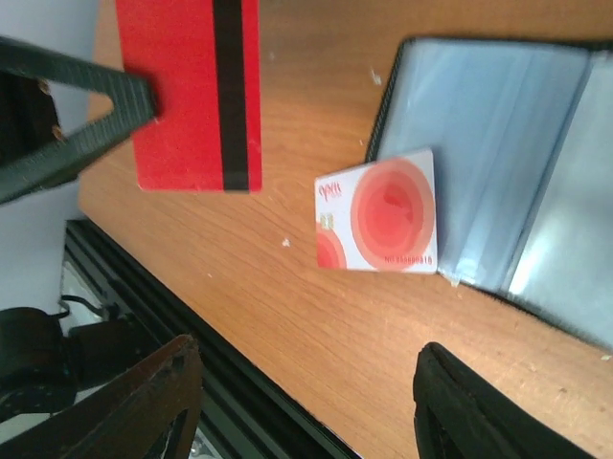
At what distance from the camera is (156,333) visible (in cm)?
37.0

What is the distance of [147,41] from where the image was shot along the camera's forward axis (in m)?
0.139

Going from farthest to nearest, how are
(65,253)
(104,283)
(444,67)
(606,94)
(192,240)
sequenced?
1. (65,253)
2. (104,283)
3. (192,240)
4. (444,67)
5. (606,94)

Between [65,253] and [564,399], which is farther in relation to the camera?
[65,253]

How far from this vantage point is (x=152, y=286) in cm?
38.9

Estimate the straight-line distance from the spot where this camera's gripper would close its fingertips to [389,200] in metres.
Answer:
0.103

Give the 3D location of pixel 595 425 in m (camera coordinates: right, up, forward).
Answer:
(0.108, -0.074, 0.139)

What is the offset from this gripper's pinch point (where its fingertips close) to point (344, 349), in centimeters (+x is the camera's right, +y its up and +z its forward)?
(2.1, -3.8, 12.2)

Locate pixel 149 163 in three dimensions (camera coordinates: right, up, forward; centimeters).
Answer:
(-6.4, 2.6, 15.3)

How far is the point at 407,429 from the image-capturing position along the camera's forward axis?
19.1 cm

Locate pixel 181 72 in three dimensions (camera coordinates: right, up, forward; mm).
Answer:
(-47, 59, 142)

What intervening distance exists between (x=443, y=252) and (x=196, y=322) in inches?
9.25

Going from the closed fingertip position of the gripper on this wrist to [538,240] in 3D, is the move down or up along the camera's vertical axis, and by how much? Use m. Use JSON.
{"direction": "up", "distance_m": 0.028}

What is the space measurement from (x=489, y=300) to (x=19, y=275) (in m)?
0.670

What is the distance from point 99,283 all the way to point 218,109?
17.29 inches

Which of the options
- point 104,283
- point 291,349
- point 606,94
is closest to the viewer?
point 606,94

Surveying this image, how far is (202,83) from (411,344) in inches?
6.07

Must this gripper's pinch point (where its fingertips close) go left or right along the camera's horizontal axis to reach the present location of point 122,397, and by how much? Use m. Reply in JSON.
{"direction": "left", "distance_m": 0.031}

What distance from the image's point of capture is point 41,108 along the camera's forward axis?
162mm

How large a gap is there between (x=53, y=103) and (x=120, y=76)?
0.176 feet

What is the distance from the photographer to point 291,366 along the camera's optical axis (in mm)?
248

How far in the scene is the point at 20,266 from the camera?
0.571 m

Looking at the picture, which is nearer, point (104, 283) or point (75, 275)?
point (104, 283)

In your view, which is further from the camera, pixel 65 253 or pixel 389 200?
pixel 65 253

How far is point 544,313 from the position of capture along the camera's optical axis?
141 millimetres

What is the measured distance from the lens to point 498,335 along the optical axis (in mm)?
161

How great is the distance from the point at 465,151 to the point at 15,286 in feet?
2.228
